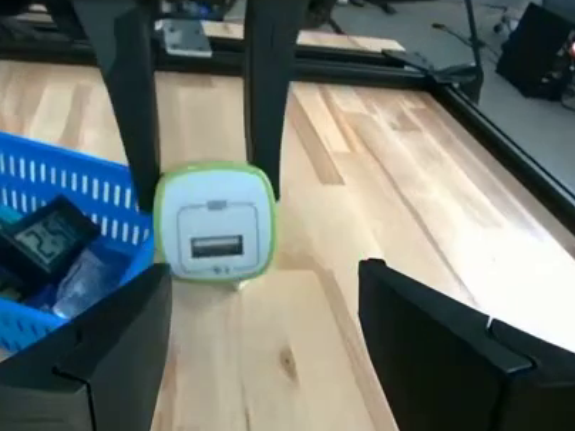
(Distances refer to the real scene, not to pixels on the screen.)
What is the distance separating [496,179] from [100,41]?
0.426 meters

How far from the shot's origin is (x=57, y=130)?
1.231 ft

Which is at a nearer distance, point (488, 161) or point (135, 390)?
point (135, 390)

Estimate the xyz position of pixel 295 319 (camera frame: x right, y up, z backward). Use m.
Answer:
(0.004, -0.062, -0.280)

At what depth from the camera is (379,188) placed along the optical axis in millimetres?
410

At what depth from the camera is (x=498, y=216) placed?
0.416 m

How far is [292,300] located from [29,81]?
13.51 inches

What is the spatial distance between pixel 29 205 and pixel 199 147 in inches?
6.29

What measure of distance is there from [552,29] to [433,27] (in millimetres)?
1005

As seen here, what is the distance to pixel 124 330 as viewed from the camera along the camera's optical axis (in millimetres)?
70

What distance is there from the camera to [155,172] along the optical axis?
0.401 feet

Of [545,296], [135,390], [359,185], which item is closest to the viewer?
[135,390]

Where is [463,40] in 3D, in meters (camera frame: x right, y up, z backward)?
(1.330, 1.342, -3.691)

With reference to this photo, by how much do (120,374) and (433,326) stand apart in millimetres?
50

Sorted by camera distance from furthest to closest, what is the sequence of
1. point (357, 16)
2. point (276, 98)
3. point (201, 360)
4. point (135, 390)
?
point (357, 16) → point (201, 360) → point (276, 98) → point (135, 390)

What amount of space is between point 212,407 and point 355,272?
0.139 meters

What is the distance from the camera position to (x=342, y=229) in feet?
1.166

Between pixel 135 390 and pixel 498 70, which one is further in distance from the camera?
pixel 498 70

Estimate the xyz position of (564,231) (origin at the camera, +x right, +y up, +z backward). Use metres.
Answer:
(0.232, -0.013, -0.420)

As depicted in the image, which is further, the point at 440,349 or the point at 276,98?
the point at 276,98

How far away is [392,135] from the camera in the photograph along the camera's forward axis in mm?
492

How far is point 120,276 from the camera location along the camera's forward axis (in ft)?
0.823

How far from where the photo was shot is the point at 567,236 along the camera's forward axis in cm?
41.5
